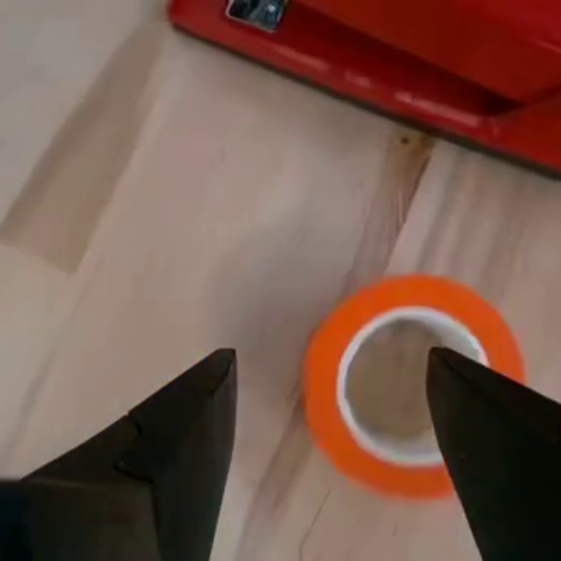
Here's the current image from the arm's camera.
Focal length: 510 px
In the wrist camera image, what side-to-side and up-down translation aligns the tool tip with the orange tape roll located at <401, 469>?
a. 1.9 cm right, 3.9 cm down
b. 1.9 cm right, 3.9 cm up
a. 1.9 cm right, 3.9 cm down

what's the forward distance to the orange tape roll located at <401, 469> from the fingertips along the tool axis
1.3 cm

